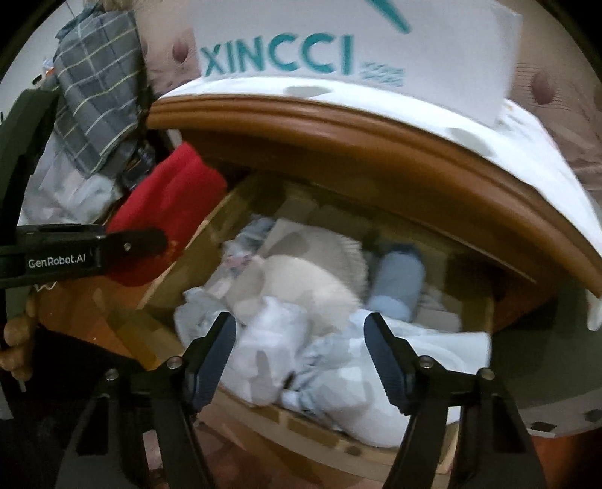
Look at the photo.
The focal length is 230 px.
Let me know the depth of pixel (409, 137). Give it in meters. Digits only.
0.100
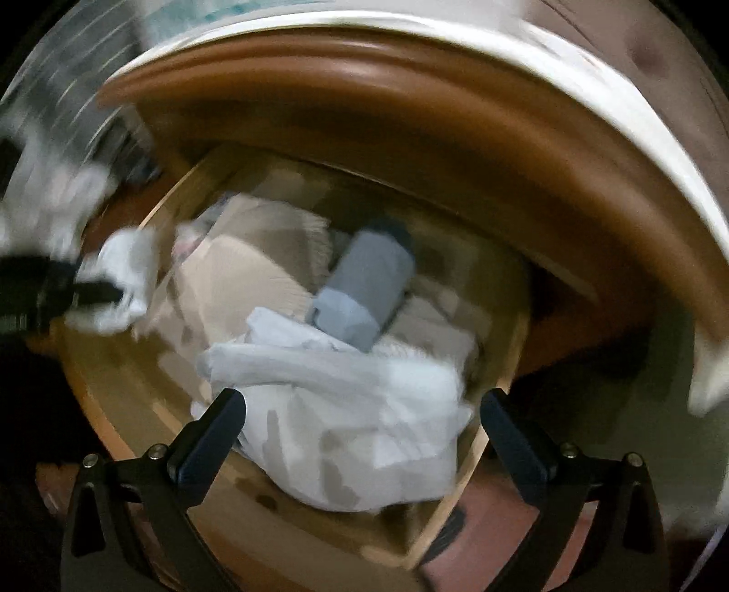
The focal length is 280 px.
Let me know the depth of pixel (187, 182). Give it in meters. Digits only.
0.245
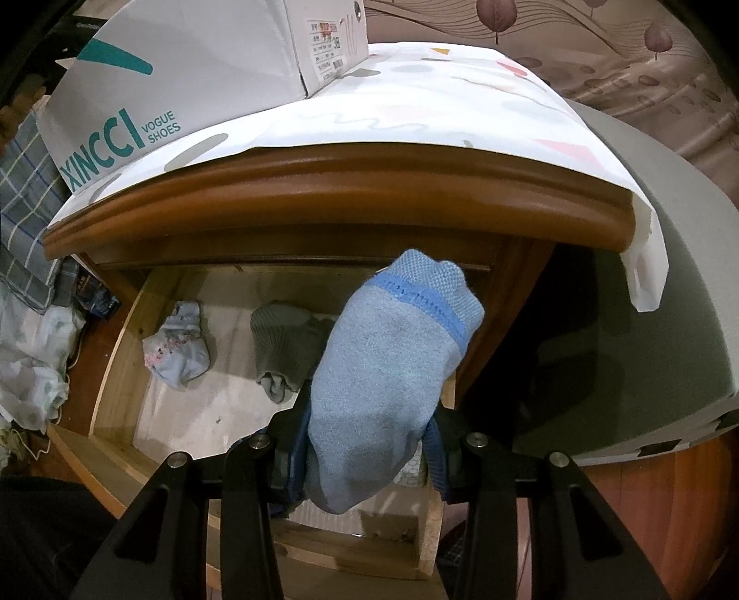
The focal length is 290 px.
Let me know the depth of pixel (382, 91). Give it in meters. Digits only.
0.105
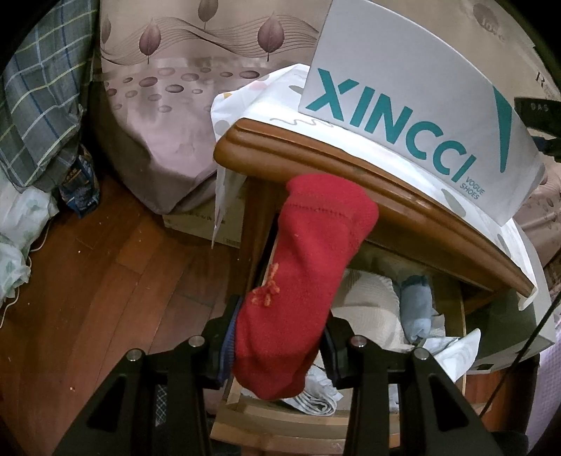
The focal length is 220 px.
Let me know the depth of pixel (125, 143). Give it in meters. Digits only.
0.449
